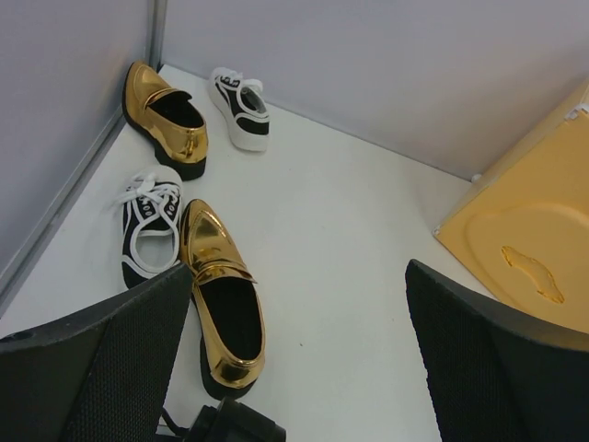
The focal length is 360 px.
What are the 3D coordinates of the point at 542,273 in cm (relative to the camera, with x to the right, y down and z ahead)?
(45.7, 9.5, 67.1)

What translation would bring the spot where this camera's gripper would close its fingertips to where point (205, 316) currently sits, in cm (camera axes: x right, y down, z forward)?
(-11.0, 9.3, 27.9)

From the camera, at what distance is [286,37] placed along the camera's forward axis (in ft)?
2.56

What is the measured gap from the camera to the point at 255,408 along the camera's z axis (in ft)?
1.51

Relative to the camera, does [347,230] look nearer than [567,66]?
Yes

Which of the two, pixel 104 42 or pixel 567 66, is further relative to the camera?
pixel 567 66

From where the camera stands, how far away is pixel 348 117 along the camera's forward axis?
0.92 m

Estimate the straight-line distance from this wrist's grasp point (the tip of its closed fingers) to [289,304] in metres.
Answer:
0.43

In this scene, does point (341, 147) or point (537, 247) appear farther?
point (341, 147)

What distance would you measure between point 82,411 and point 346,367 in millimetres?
511

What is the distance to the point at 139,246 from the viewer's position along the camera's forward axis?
0.47 m

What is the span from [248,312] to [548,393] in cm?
40.3

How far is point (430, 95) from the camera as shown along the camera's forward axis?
2.805 feet

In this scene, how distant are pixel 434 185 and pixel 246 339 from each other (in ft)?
2.33

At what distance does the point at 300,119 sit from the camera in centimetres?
88.8

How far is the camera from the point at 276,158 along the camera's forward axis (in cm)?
76.4

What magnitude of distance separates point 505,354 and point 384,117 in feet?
2.95

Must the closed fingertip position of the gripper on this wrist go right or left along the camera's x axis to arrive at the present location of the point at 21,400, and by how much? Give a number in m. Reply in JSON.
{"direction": "left", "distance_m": 0.045}

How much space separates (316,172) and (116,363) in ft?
2.36

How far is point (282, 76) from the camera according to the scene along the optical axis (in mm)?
848

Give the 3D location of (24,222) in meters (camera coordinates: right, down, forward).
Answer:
(-0.382, 0.000, 0.495)

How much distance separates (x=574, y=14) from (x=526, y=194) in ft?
1.28

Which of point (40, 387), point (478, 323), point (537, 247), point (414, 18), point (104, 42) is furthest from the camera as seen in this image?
point (414, 18)

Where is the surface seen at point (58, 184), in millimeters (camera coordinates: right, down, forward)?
(-377, -59, 558)

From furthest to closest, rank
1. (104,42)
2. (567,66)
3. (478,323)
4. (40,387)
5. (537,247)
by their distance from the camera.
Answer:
(567,66) → (537,247) → (104,42) → (478,323) → (40,387)

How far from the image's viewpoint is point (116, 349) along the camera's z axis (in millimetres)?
89

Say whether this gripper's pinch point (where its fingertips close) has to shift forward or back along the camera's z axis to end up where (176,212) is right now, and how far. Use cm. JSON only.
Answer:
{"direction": "forward", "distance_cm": 35.6}
